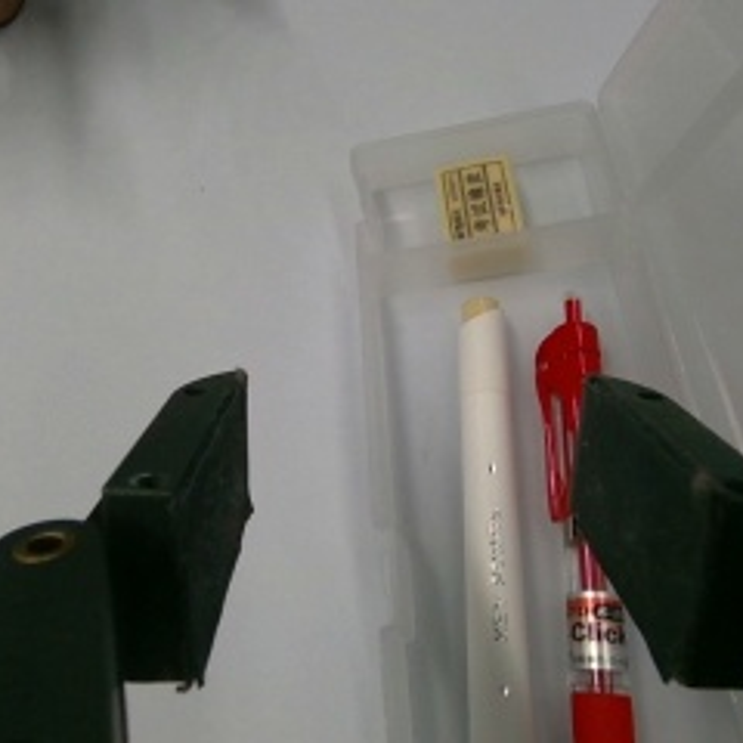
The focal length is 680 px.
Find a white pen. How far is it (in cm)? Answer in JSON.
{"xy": [499, 701], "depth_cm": 13.7}
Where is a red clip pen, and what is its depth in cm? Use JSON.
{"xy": [568, 363], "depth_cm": 16.6}
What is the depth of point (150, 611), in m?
0.072
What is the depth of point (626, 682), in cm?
13.3
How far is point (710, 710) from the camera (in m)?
0.134
